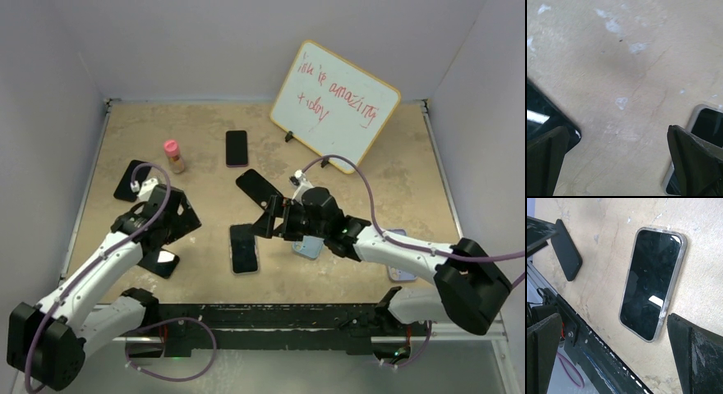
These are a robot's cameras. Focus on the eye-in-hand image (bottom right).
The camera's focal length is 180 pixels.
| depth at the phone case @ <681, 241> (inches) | 7.9 |
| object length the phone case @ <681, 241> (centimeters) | 15.1 |
